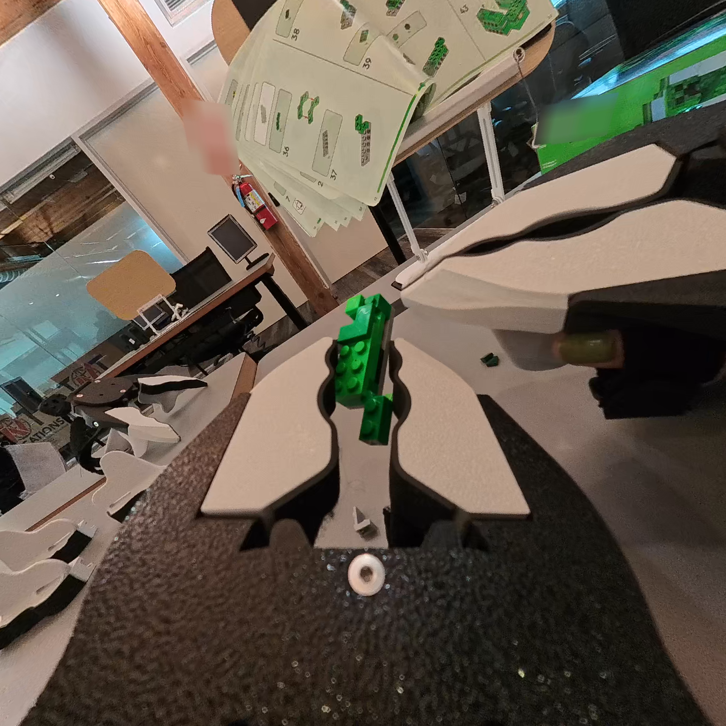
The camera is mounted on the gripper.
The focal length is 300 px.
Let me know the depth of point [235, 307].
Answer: 1.593 m.
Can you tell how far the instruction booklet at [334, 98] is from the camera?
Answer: 0.296 m.
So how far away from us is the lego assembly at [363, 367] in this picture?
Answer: 0.116 m.
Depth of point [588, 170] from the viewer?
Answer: 0.105 m.
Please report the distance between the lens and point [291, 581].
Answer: 0.049 m.
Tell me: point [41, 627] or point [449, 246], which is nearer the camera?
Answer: Point [449, 246].
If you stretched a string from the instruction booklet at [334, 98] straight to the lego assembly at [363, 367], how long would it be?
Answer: 0.317 m.
